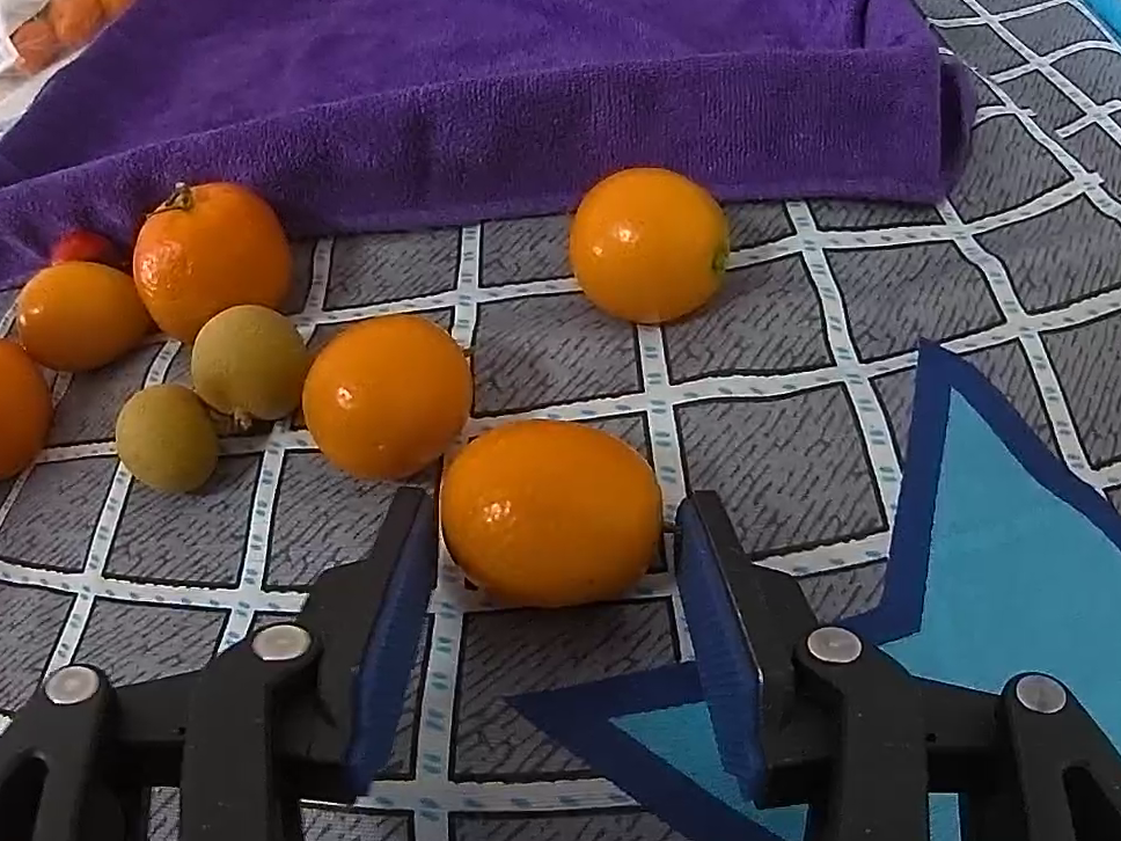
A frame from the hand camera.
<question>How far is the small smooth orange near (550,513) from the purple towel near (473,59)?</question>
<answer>Approx. 19.1 centimeters</answer>
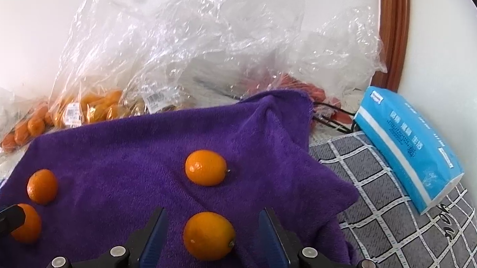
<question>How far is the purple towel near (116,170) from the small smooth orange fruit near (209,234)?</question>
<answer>Approx. 14.0 centimeters</answer>
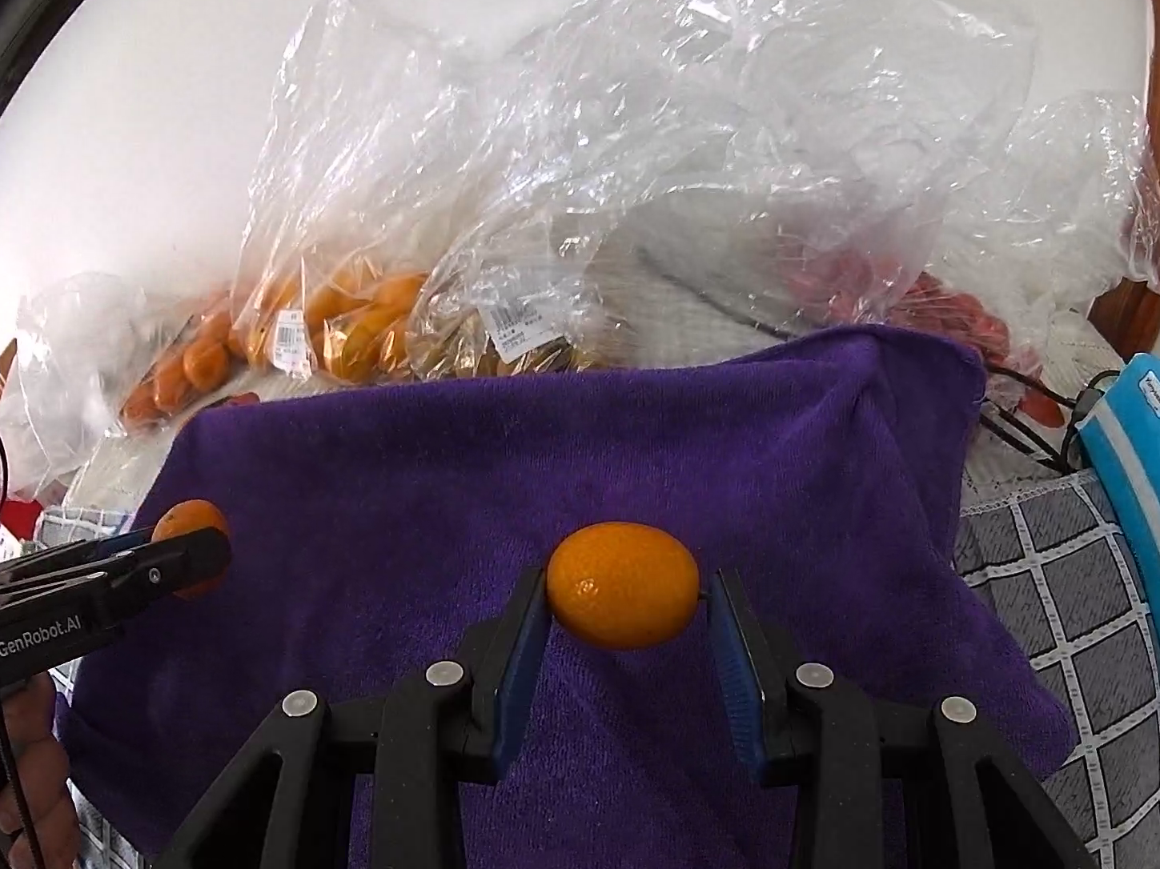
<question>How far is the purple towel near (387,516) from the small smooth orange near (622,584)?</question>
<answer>Approx. 12.2 centimeters</answer>
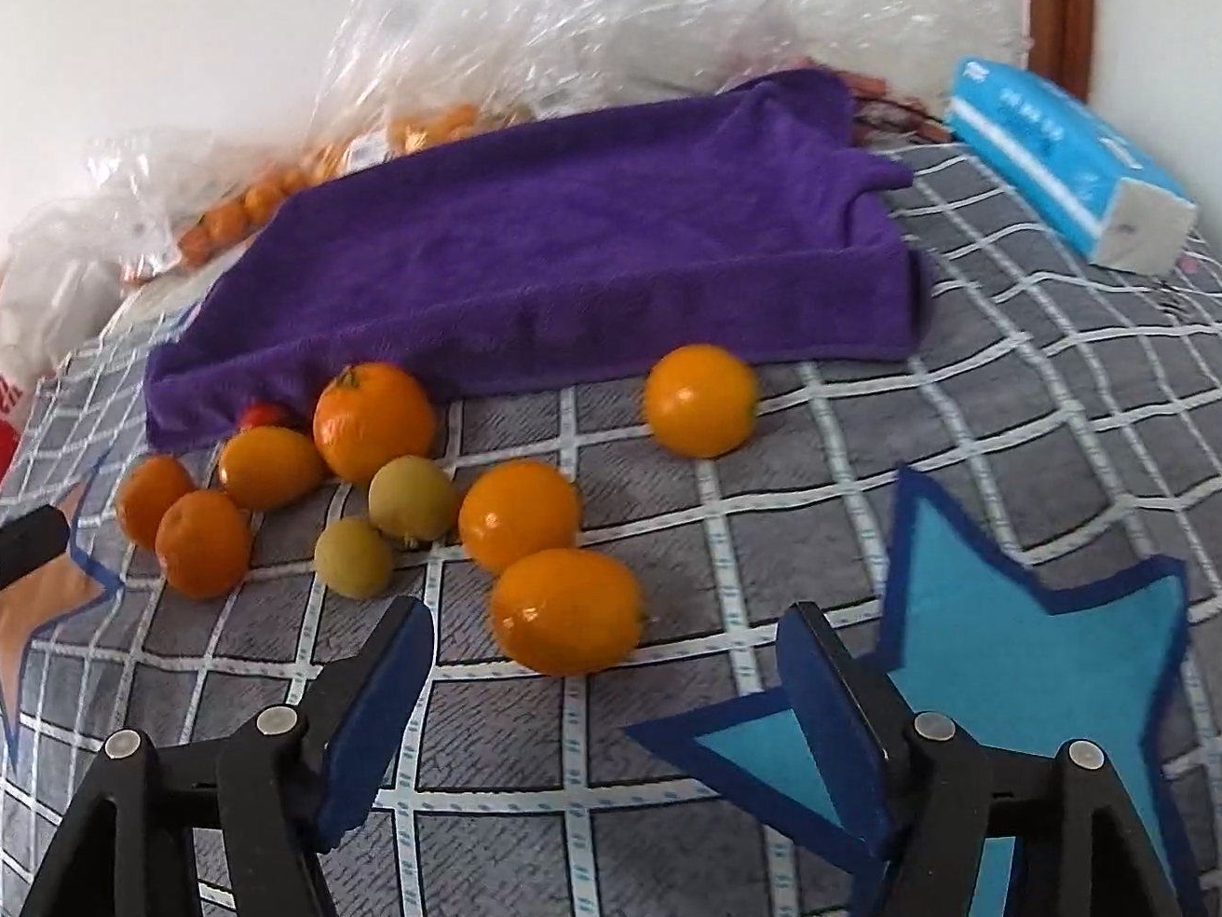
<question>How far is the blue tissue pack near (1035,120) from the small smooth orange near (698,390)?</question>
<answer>Approx. 26.1 centimeters</answer>
